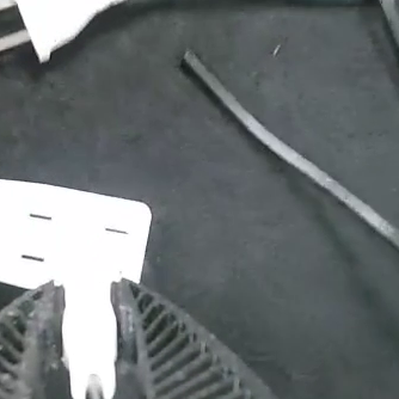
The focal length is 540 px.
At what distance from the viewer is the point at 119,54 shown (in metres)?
0.178

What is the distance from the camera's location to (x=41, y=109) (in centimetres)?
17.0

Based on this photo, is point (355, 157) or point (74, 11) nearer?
point (74, 11)

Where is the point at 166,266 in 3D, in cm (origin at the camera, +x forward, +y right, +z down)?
(17.4, -1.0, 2.2)

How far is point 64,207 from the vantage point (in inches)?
6.13

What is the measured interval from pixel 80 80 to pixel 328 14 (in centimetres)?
8.8

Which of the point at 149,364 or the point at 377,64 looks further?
the point at 377,64

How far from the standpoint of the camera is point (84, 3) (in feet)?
0.545

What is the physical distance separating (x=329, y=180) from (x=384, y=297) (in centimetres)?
4.4

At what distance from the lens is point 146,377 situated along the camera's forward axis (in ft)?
0.314

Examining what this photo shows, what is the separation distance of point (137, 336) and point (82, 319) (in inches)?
0.66

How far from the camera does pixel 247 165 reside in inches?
7.26

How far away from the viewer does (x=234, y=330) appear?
0.178 m

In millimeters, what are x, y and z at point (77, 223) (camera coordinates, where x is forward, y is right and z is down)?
(154, -35, 7)

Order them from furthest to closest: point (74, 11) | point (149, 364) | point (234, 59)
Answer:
point (234, 59)
point (74, 11)
point (149, 364)

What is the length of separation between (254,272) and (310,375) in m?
0.038

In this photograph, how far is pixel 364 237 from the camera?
0.191 metres

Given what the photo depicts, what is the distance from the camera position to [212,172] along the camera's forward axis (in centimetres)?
18.1

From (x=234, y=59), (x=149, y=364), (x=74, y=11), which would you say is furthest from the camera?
(x=234, y=59)

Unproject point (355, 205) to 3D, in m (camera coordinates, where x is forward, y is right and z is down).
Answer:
(0.191, 0.051, 0.002)

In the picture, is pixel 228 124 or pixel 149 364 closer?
pixel 149 364

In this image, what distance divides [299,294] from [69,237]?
0.079m

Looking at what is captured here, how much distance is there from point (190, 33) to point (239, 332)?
0.328ft
